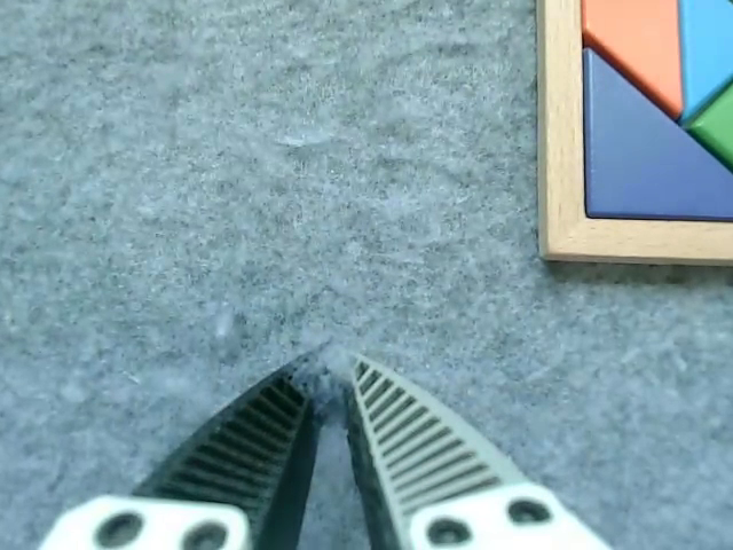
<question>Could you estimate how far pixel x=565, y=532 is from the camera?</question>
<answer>About 7.0 cm from the camera.</answer>
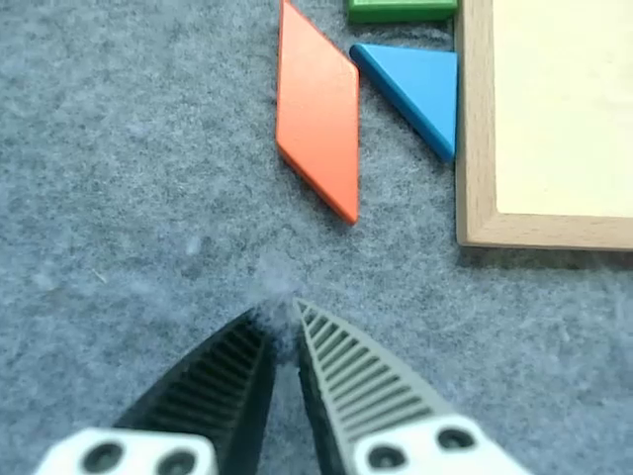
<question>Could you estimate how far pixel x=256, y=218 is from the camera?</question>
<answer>About 13.9 cm from the camera.</answer>
